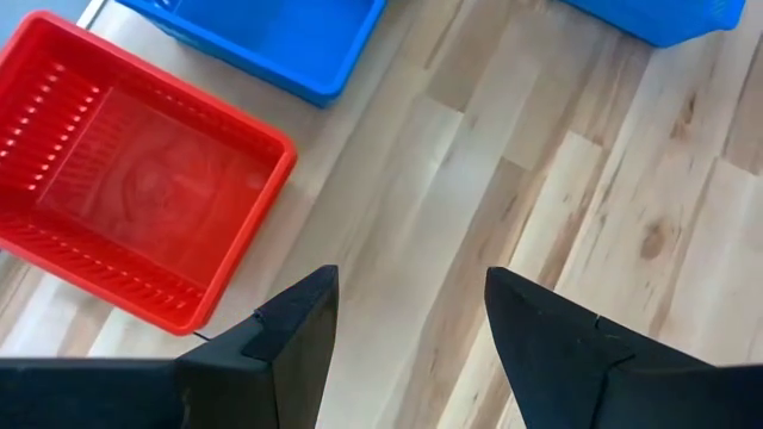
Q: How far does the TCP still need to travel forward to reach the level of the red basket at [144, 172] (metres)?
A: Looks like 0.16 metres.
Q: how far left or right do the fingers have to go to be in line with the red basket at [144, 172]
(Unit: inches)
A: Looks like 7 inches left.
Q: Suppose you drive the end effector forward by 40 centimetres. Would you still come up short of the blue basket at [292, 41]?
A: Nope.
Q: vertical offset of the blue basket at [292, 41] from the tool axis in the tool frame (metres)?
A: Move the gripper 0.08 metres up.
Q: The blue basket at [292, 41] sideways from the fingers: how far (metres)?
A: My estimate is 0.08 metres left.
